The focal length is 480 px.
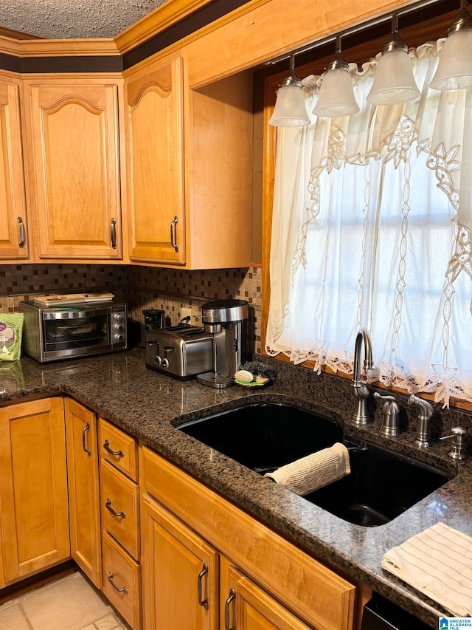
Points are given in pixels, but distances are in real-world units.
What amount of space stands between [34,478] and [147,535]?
0.67m

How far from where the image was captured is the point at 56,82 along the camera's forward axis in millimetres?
2158

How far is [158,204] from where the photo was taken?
2.03 metres

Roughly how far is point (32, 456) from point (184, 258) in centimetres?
102

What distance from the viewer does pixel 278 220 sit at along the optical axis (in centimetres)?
185

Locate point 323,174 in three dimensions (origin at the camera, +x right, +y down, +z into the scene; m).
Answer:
(0.31, -0.49, 1.68)

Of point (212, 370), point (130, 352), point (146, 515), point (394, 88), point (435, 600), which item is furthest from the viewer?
point (130, 352)

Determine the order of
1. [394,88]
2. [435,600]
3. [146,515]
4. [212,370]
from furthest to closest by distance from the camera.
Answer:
[212,370]
[146,515]
[394,88]
[435,600]

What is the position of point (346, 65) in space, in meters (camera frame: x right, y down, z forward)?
(0.33, -0.74, 1.43)

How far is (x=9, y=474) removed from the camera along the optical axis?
1.92 meters

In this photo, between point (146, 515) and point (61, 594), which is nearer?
point (146, 515)

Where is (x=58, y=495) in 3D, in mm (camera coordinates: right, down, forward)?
(-757, 771, 2057)

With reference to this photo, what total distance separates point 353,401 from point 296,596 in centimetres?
75

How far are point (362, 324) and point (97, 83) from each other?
159 cm

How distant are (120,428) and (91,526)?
22.7 inches

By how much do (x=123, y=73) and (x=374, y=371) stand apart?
1671mm

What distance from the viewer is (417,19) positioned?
138cm

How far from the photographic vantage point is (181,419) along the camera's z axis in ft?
5.28

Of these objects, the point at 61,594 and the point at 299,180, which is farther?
the point at 61,594

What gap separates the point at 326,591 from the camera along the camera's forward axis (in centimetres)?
98

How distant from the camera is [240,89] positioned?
1.94m

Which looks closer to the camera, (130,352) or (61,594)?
(61,594)

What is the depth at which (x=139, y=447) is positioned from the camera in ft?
5.21
